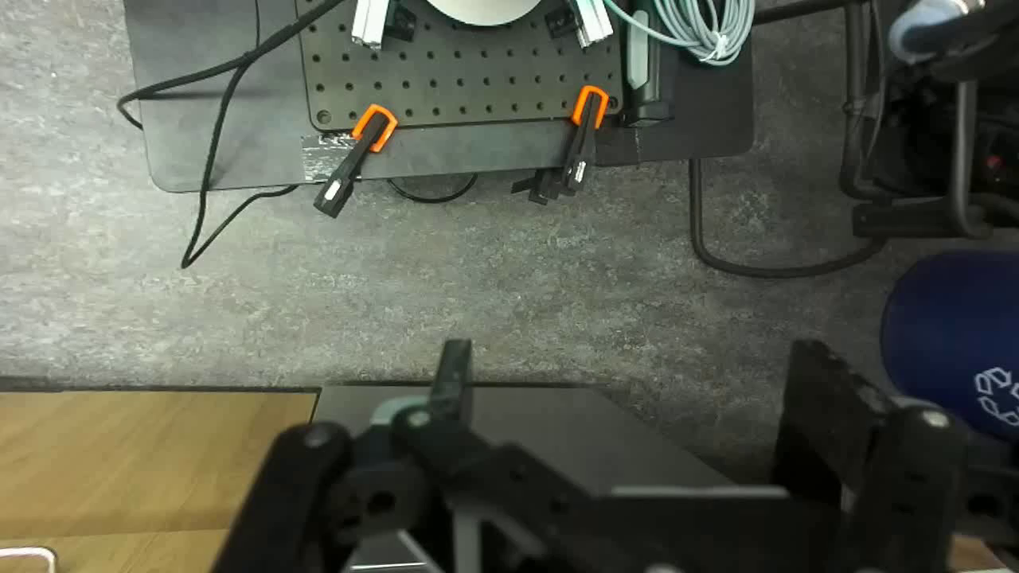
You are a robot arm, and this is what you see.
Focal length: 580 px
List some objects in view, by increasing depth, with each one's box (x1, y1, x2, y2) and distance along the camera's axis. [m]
black perforated metal plate: [301, 0, 622, 131], 0.545 m
coiled white cable: [602, 0, 755, 66], 0.597 m
wooden cabinet: [0, 392, 316, 573], 0.732 m
blue recycling bin: [881, 251, 1019, 442], 1.505 m

